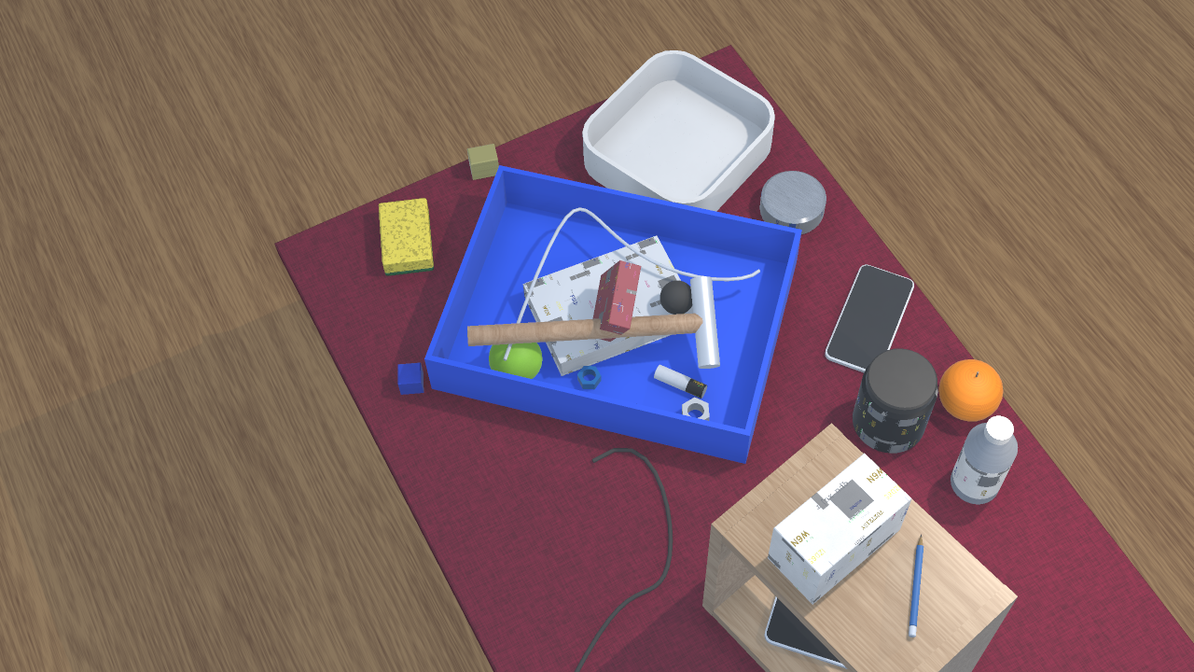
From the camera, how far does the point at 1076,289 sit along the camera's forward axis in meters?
2.67

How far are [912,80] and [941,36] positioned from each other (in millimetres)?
132

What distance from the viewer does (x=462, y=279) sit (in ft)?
6.10

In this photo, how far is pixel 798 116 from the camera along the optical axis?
9.473 feet

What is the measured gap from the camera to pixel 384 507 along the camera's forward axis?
97.96 inches

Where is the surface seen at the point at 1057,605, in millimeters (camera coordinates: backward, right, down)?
(-1700, 524, 307)

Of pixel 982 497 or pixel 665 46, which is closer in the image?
pixel 982 497

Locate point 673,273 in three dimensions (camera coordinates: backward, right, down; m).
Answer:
(-1.898, 0.098, -0.080)

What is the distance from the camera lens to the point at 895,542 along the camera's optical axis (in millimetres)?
1492

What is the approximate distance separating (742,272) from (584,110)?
342 mm

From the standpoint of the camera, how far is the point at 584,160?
2021 mm

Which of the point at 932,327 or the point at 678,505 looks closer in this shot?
the point at 678,505

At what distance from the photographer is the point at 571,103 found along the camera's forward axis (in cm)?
291.6

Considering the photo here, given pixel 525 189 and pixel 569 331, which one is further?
pixel 525 189

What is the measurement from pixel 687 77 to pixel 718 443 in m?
0.58

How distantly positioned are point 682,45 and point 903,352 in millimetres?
1392

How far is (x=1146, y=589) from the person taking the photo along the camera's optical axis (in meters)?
1.71
